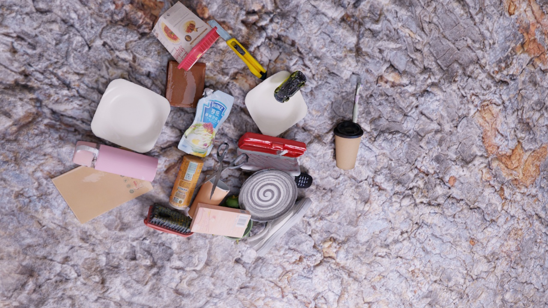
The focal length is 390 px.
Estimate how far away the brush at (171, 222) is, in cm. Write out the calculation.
Edges: (147, 215), (193, 232)
Actual size across the line of sight ≈ 14.1 cm
Apparent size = √((193 − 147)² + (232 − 215)²) = 49 px
Depth = focal length × actual size / apparent size = 390 × 14.1 / 49 = 112.2 cm
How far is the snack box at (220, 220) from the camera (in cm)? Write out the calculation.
Edges: (193, 217), (247, 225)
Actual size across the line of sight ≈ 15.5 cm
Apparent size = √((247 − 193)² + (225 − 217)²) = 55 px
Depth = focal length × actual size / apparent size = 390 × 15.5 / 55 = 109.9 cm
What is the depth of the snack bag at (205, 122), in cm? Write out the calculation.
Edges: (221, 91), (191, 154)
Actual size across the line of sight ≈ 19.2 cm
Apparent size = √((221 − 191)² + (154 − 91)²) = 70 px
Depth = focal length × actual size / apparent size = 390 × 19.2 / 70 = 107.0 cm
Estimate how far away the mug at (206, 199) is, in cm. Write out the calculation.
Edges: (221, 180), (192, 217)
Actual size across the line of sight ≈ 13.7 cm
Apparent size = √((221 − 192)² + (217 − 180)²) = 47 px
Depth = focal length × actual size / apparent size = 390 × 13.7 / 47 = 113.7 cm
